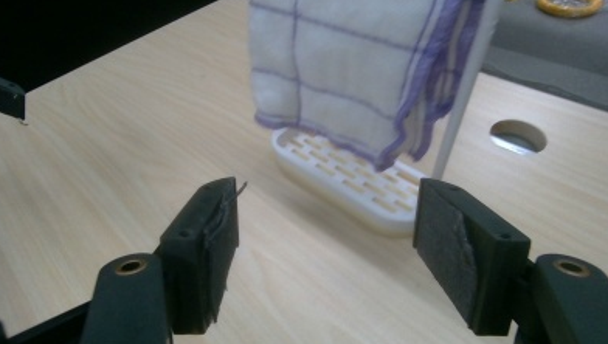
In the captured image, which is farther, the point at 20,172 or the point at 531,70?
the point at 531,70

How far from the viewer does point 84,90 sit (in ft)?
1.522

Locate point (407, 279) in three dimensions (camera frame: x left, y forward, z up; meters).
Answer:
(-0.076, 0.250, -0.080)

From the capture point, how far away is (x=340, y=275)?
0.843 ft

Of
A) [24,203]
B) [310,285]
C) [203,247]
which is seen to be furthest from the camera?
[24,203]

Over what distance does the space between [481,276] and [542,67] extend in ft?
5.688

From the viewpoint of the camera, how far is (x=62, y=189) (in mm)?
343

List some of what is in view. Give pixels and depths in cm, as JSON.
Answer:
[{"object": "cloth", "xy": [340, 62], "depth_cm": 19.8}]

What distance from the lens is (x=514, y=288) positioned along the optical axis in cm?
7.0

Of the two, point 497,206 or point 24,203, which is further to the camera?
point 24,203

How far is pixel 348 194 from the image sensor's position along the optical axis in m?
0.277

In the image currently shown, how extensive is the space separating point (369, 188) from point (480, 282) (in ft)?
0.731

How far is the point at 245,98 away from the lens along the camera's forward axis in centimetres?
41.9

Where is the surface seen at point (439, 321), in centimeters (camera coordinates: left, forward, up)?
(-9.2, 22.9, -10.2)

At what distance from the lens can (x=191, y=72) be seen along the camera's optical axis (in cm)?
47.1

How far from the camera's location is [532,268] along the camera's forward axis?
0.068 metres

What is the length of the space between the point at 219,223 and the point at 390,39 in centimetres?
14.2

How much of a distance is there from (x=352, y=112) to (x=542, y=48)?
1746 millimetres
